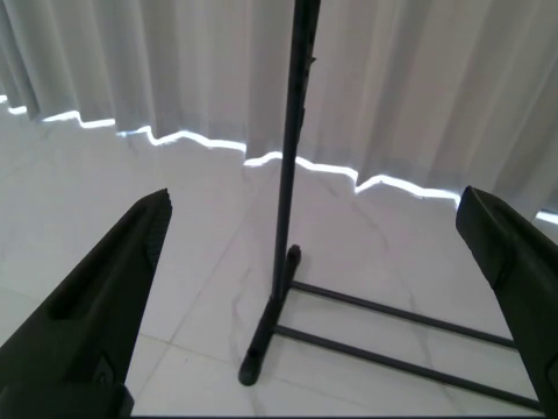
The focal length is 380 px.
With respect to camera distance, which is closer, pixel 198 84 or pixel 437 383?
pixel 437 383

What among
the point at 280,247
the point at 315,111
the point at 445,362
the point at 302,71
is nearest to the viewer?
the point at 302,71

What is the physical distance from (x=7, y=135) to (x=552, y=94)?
1837 mm

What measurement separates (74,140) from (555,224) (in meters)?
1.761

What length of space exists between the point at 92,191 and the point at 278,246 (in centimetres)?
76.0

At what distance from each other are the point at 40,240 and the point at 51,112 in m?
0.731

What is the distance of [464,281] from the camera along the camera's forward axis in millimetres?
1065

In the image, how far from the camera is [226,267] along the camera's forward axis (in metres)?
1.027

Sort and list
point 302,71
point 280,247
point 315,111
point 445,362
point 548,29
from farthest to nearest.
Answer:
point 315,111
point 548,29
point 445,362
point 280,247
point 302,71

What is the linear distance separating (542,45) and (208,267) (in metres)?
1.092

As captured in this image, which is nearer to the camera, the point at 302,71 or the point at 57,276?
the point at 302,71

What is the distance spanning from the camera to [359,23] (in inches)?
44.75

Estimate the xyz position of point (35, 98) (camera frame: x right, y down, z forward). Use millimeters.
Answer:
(-965, -441, 1514)

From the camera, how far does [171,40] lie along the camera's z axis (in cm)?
132.5

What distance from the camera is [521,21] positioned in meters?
1.027

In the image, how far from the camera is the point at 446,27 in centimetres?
108.2

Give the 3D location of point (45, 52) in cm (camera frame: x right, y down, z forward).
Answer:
(-86.5, -58.2, 141.6)

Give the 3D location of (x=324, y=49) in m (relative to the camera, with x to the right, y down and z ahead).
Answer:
(0.148, -0.511, 1.208)

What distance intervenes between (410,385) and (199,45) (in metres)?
1.215

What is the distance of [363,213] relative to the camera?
49.69 inches

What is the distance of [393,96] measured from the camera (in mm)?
1215

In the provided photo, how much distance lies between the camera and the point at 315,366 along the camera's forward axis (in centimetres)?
83.3

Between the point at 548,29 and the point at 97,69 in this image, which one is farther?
the point at 97,69
